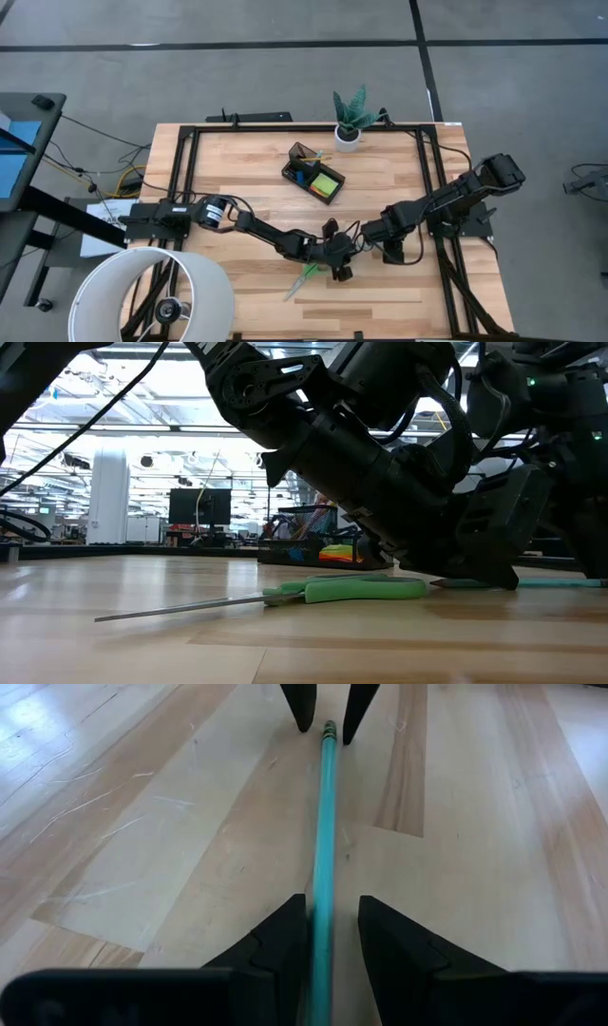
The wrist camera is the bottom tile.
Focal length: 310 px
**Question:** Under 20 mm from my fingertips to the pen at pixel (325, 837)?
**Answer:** No.

